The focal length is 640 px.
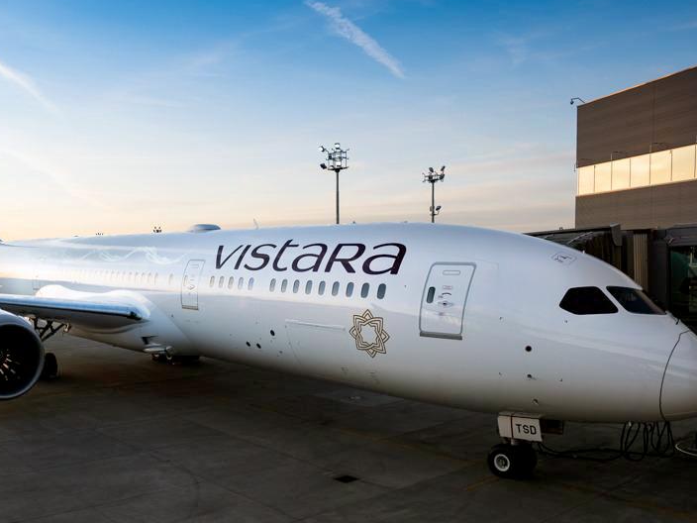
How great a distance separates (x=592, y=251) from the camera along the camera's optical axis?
1368 centimetres

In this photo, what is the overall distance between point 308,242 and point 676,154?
104 feet

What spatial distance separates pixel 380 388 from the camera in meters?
10.0

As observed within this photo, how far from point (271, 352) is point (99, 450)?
339 centimetres

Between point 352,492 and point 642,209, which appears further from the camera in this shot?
point 642,209

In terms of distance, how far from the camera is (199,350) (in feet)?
44.3

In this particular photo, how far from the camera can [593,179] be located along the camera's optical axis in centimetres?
4216

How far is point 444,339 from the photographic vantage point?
9038 mm

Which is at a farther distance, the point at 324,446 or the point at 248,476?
the point at 324,446

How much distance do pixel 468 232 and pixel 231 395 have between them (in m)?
7.42

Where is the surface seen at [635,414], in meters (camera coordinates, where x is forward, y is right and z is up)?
(8.17, 3.32, -1.80)

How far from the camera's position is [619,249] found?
14.4 metres

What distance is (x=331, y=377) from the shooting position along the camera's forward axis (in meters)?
10.7

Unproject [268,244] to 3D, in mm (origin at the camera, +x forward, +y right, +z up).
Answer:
(12638, -1619, 344)

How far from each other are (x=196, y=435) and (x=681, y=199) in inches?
1303

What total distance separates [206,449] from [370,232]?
4.63 meters

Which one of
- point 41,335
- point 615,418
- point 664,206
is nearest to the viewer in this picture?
point 615,418

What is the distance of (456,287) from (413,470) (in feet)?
9.47

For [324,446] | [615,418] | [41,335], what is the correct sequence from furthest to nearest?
1. [41,335]
2. [324,446]
3. [615,418]

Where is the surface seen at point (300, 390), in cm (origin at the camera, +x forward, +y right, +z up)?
(1535, -120, -310)

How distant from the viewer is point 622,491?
30.8 ft

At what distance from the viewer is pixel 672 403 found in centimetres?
789

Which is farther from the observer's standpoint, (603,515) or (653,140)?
(653,140)
